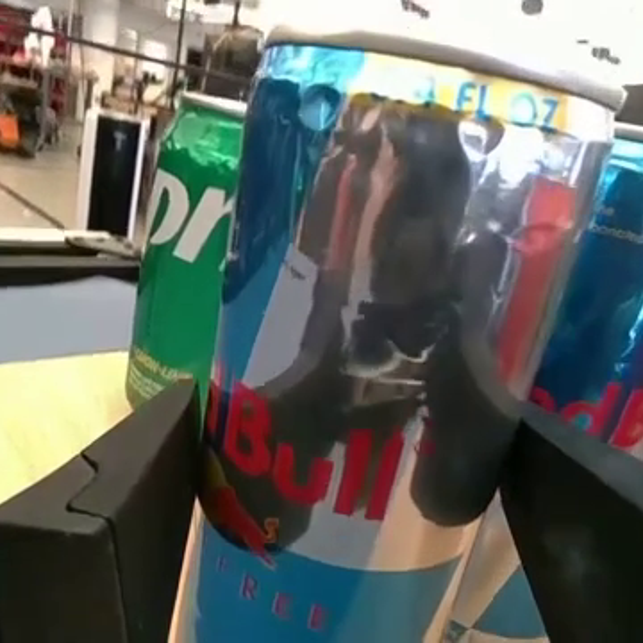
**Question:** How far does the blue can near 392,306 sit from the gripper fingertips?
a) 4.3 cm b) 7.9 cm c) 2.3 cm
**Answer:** a) 4.3 cm

